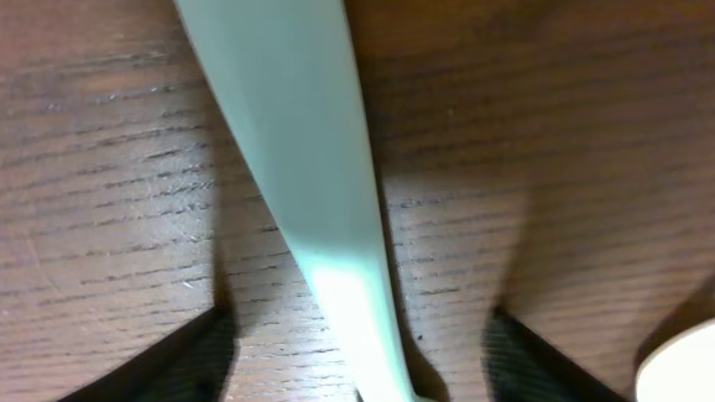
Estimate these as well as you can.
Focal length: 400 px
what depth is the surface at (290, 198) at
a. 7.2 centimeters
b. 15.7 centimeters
a
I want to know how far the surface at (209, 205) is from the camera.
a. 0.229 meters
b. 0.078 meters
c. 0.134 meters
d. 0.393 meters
b
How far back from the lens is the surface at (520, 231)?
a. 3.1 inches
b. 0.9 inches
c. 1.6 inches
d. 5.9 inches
a
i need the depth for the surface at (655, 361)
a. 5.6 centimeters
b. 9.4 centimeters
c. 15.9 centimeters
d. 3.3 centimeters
b
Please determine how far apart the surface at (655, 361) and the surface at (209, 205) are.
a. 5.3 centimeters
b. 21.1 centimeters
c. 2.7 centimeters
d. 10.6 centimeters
d
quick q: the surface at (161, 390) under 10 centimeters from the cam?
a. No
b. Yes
b
